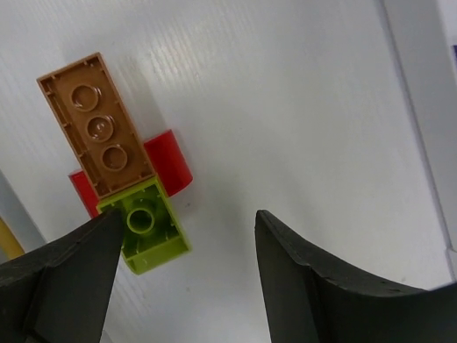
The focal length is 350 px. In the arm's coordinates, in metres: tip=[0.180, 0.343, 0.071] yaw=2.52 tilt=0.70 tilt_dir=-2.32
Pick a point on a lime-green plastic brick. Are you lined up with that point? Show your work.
Lime-green plastic brick: at (149, 229)
Going straight down, the gripper lands at: (182, 196)
Error right in the picture ≈ -0.017 m
Error up in the picture ≈ -0.012 m
Picture right, in the arm's axes = (cos(yaw), sin(yaw)) = (cos(2.52), sin(2.52)) = (-0.813, 0.582)
Picture up, in the arm's axes = (-sin(yaw), cos(yaw)) = (-0.582, -0.813)
Move = error right · picture right + error up · picture up = -0.017 · (-0.813, 0.582) + (-0.012) · (-0.582, -0.813) = (0.021, 0.000) m
New position = tip + move = (0.180, 0.343) + (0.021, 0.000) = (0.201, 0.343) m
Distance to move = √(0.021² + 0.000²) = 0.021 m
Lined up (within 0.02 m)? 0.021 ≥ 0.02, so no
